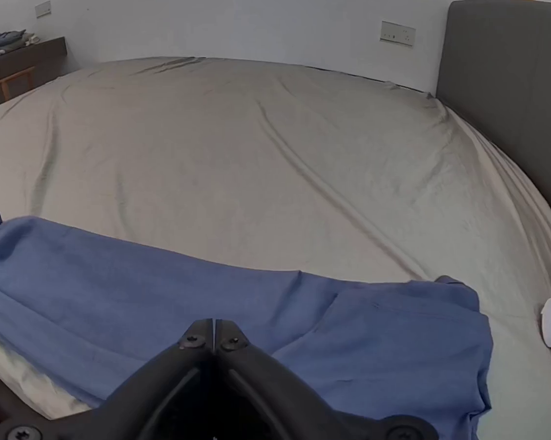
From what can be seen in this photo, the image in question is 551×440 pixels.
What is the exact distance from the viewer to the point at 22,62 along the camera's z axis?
930mm

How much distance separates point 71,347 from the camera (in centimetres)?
16.8

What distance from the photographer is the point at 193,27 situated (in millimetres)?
1152

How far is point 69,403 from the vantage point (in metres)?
0.146

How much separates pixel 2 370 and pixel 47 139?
0.563m

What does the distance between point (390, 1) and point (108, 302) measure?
1.506m

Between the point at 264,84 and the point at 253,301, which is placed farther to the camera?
the point at 264,84

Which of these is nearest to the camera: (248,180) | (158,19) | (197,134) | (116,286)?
(116,286)

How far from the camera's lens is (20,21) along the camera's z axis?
102.6cm

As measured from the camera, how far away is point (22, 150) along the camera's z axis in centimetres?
43.2

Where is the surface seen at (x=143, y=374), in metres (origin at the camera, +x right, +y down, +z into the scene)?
(-0.034, 0.044, 0.063)

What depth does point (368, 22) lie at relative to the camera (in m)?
1.059

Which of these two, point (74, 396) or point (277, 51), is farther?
point (277, 51)

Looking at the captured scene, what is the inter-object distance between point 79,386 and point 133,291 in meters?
0.099

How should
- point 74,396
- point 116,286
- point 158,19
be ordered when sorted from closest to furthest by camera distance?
point 74,396, point 116,286, point 158,19

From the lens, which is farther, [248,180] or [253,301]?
[248,180]

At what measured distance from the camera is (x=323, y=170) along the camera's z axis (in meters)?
0.456

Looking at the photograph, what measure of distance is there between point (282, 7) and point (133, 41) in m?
0.861

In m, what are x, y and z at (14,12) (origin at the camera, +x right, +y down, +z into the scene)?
(-1.814, -1.559, 0.968)

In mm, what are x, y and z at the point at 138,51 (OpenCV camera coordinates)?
(-741, -973, 1244)

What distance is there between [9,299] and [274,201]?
0.342m

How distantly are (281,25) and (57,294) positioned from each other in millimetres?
1391

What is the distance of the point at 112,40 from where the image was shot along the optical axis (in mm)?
1198
